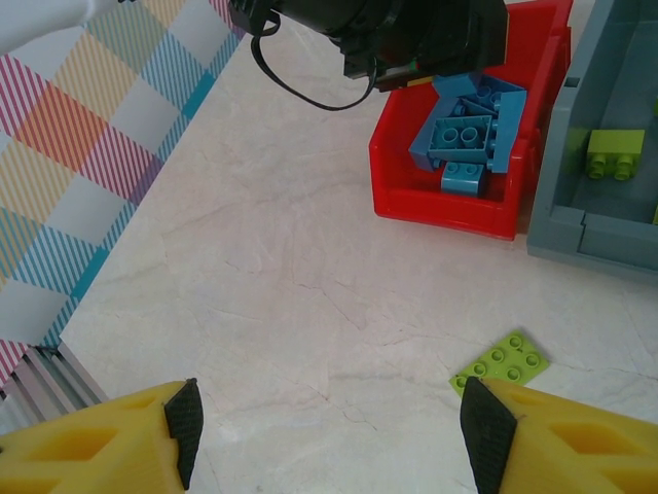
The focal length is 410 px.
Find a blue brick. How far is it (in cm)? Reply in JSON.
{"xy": [463, 179], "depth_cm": 33.4}
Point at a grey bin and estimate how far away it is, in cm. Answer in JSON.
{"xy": [590, 223], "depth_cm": 24.8}
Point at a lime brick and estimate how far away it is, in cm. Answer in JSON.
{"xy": [512, 360], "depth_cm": 28.6}
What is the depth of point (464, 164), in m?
0.340
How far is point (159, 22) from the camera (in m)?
0.615
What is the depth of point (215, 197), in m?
0.530
